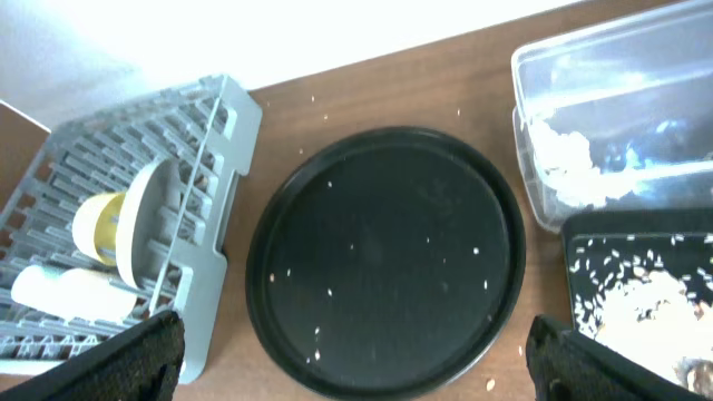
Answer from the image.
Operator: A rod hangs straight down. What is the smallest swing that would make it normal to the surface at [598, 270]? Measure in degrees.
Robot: 1
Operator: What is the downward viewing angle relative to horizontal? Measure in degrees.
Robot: 53
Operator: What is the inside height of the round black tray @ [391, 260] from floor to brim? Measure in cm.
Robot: 1.6
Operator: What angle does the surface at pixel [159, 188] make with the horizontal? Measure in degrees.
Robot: 61
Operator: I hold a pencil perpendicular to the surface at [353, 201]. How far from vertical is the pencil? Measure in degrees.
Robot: 0
